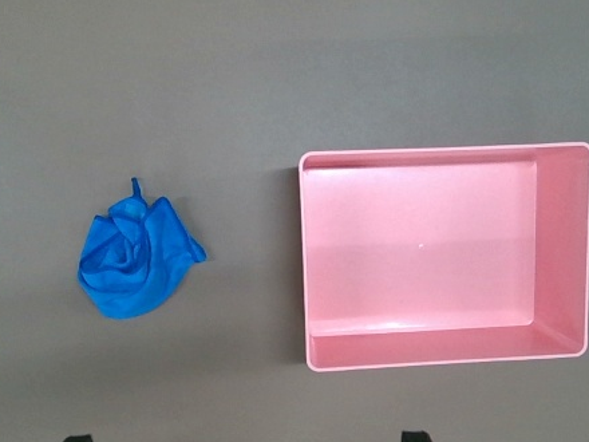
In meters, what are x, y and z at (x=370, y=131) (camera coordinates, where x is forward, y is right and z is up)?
(0.644, 0.092, 0.108)

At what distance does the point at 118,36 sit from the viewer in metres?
0.619

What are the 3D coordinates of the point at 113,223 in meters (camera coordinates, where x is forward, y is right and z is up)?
(0.625, -0.221, -0.003)

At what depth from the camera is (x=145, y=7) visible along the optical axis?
618 mm

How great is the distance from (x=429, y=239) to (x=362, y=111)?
0.590 ft

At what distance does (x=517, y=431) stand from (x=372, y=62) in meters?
0.522

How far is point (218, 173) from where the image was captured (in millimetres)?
640

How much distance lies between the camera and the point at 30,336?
643 mm

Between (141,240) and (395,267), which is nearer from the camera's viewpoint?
(141,240)

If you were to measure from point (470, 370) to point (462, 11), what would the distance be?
450 millimetres

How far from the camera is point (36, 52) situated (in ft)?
2.019

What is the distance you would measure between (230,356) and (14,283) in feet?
0.947

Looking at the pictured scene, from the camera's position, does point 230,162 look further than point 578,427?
No

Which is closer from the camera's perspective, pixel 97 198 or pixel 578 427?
pixel 97 198

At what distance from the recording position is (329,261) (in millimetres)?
658

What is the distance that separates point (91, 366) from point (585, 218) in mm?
618

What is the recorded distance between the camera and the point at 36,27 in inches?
24.15

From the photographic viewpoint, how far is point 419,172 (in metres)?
0.654

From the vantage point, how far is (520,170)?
0.661 metres

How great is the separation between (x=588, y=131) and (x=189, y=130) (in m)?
0.495

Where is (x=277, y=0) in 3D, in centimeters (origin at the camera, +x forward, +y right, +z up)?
(62.6, -2.0, 25.9)
